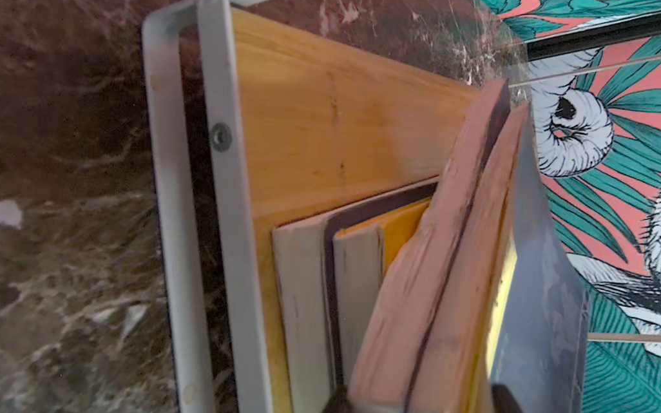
Need depth of point (622, 80) from the camera. In centimeters, please. 68.0 cm
Need depth of point (542, 125) from the camera. In centimeters, please. 77.1 cm
Need depth of point (70, 176) from the camera. In centimeters, please. 13.2 cm
Need depth of point (236, 33) from the camera. In centimeters, please. 12.9 cm
